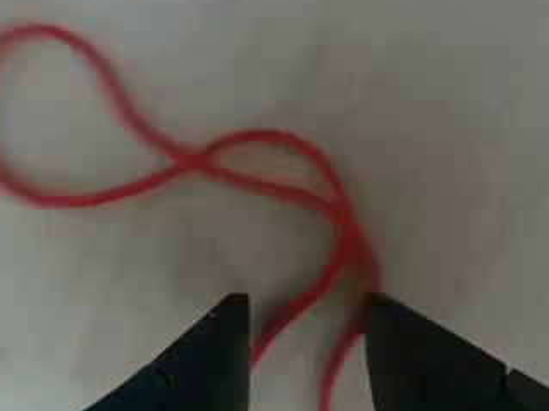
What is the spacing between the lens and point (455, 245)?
4.11 inches

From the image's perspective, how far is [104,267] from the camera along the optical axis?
0.350 feet

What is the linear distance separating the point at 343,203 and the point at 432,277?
0.87 inches

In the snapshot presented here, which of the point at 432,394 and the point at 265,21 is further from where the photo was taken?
the point at 265,21

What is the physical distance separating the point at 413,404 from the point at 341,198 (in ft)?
0.125

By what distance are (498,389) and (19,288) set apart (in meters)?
0.088

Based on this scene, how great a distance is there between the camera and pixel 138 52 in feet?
0.320

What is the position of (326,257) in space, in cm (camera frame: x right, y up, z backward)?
(0.9, -1.0, -10.5)

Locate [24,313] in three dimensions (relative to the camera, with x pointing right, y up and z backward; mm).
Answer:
(-51, -22, -109)

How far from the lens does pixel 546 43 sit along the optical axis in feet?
0.316

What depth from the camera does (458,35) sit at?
9.6 cm

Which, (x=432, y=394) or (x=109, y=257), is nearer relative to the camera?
(x=432, y=394)

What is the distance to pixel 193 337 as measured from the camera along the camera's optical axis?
83 millimetres

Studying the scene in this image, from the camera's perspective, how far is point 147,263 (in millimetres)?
106

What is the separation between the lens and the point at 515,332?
0.354 feet

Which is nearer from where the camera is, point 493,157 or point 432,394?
point 432,394

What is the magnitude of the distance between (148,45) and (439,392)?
0.072m

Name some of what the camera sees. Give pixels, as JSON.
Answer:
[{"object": "thin red rubber band", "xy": [183, 165]}]
